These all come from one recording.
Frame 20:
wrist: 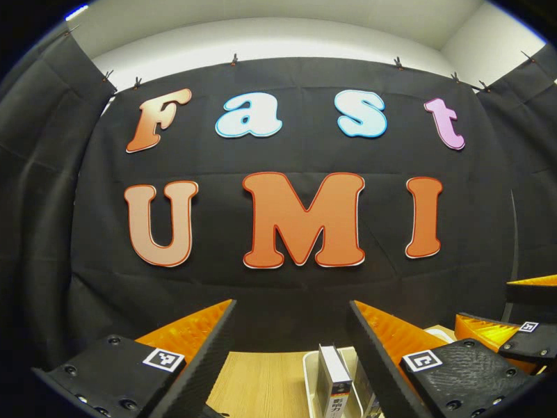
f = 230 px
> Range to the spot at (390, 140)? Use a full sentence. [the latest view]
Looking through the camera, the spot at (390, 140) is about 49.7 cm away.
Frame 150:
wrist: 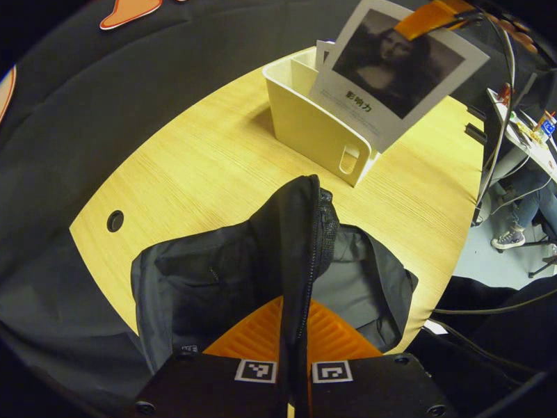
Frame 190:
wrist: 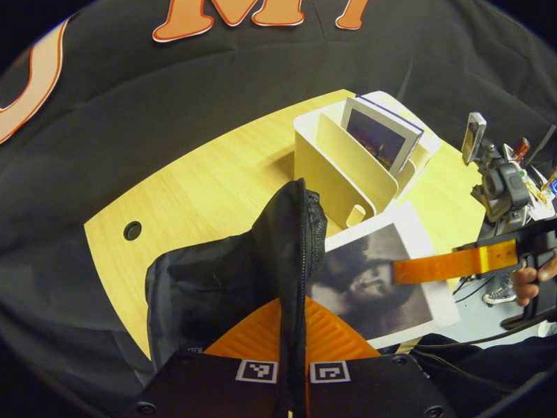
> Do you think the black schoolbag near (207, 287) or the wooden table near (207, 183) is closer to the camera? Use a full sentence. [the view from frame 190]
In the comparison between the black schoolbag near (207, 287) and the wooden table near (207, 183), the closer to the camera is the black schoolbag.
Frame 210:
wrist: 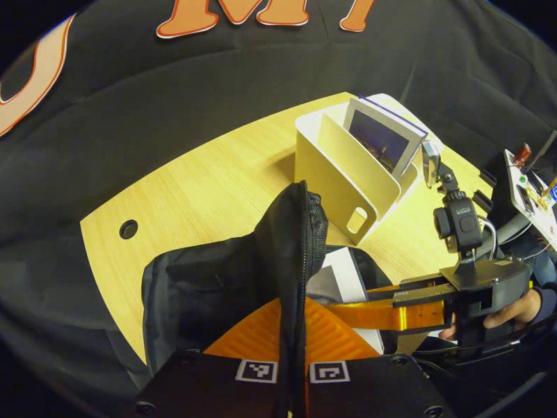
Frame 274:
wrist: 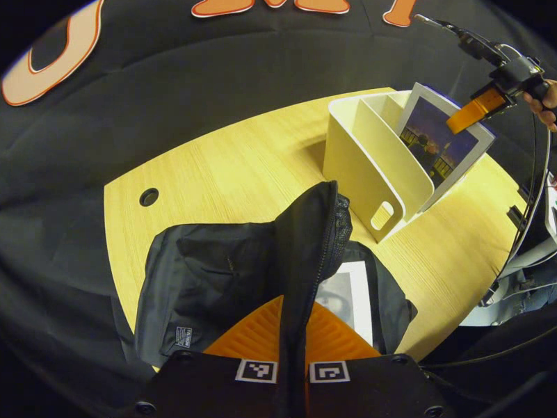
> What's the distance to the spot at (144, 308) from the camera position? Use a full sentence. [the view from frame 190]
The image puts the spot at (144, 308) at a depth of 35.1 cm.
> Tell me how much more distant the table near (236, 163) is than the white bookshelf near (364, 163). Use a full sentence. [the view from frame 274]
Behind the white bookshelf near (364, 163), at a greater camera distance, sits the table near (236, 163), by 19.7 cm.
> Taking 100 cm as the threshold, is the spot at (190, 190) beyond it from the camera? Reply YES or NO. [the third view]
NO
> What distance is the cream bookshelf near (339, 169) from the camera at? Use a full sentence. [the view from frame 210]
The cream bookshelf near (339, 169) appears at a camera distance of 34.4 cm.
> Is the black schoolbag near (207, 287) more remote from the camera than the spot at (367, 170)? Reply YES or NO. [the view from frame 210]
NO
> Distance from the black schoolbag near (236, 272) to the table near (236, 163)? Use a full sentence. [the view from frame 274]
distance from the table near (236, 163) to the black schoolbag near (236, 272) is roughly 29.8 cm
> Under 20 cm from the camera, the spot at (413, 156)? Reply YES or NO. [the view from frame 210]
NO
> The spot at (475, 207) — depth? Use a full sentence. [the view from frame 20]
The image puts the spot at (475, 207) at a depth of 47.5 cm.
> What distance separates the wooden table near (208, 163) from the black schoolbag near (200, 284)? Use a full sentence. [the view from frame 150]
The wooden table near (208, 163) and the black schoolbag near (200, 284) are 27.9 cm apart.
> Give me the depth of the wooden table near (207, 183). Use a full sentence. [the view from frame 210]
The distance between the lens and the wooden table near (207, 183) is 52.2 cm.
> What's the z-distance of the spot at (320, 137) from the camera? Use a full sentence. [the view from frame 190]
From the lens, the spot at (320, 137) is about 46.0 cm away.
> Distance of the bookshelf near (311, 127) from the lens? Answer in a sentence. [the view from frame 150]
The distance from the camera to the bookshelf near (311, 127) comes out to 34.1 cm.
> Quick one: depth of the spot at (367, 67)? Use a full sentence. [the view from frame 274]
The spot at (367, 67) appears at a camera distance of 55.2 cm.
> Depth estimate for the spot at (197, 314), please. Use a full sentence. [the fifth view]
From where the picture was taken, the spot at (197, 314) is about 29.1 cm away.
